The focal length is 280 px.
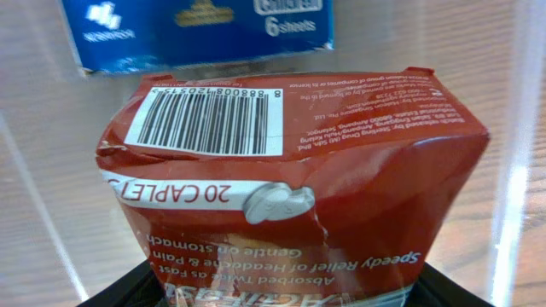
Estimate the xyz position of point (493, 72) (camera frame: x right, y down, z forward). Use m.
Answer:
(0.121, -0.046, 0.153)

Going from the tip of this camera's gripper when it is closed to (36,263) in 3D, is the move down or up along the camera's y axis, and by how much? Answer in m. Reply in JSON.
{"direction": "down", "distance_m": 0.030}

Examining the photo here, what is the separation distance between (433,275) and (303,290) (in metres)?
0.032

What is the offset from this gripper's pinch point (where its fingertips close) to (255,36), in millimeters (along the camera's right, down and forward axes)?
(-7, -78, 10)

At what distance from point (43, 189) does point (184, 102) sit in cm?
13.7

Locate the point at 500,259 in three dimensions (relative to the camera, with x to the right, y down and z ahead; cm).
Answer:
(16.0, 7.5, 19.5)

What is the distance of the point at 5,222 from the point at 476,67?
273 millimetres

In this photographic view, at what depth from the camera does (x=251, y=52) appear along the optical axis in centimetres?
10.7

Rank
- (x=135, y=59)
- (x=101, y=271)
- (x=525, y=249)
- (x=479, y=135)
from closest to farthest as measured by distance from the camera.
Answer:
(x=479, y=135), (x=135, y=59), (x=101, y=271), (x=525, y=249)

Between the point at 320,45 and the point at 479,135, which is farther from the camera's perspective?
the point at 320,45

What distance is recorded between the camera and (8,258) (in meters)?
0.158

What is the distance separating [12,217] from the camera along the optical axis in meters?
0.151

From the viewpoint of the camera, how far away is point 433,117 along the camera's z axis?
0.188ft

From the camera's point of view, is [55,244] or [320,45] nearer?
[320,45]

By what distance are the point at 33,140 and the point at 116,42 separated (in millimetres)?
84

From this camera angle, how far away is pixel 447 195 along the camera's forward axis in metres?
0.055

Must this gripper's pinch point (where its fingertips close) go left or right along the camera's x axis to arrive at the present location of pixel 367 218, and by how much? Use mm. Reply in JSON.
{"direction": "right", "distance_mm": 19}

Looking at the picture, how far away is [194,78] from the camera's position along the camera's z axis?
13.5 centimetres

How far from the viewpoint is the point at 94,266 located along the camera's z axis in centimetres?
16.5

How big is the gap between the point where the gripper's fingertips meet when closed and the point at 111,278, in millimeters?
131

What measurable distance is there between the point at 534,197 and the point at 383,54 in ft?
0.477

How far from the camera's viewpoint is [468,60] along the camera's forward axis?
149mm

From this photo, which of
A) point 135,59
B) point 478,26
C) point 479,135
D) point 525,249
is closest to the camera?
point 479,135

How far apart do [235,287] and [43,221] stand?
15.2 centimetres

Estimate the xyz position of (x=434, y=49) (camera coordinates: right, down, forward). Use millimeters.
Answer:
(84, -56, 146)

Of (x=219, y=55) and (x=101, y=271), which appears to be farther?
(x=101, y=271)

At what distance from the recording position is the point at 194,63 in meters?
0.107
